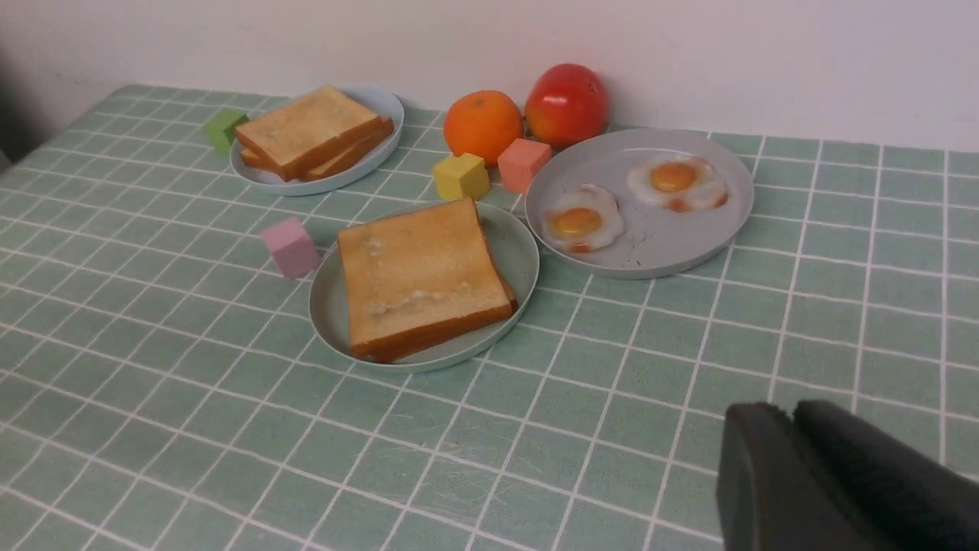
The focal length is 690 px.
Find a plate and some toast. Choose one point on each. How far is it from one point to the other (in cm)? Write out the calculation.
Plate: at (671, 239), depth: about 55.6 cm
Toast: at (430, 291), depth: about 50.9 cm
Offset in the image plane: about 19.3 cm
Depth offset = 55.6 - 50.9 = 4.7 cm
Straight-line distance = sqrt(offset in the image plane^2 + depth offset^2) = sqrt(19.3^2 + 4.7^2) = 19.9 cm
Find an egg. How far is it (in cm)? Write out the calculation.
Location: (583, 219)
Edges: (548, 237), (617, 204)
Apparent span = sqrt((617 - 548)^2 + (237 - 204)^2) = 76 px
Physical span: about 6.7 cm
Depth = focal length * physical span / apparent span = 690 * 6.7 / 76 = 60.8 cm
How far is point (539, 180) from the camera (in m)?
0.615
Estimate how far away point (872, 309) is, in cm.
47.6
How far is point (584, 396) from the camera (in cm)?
46.9
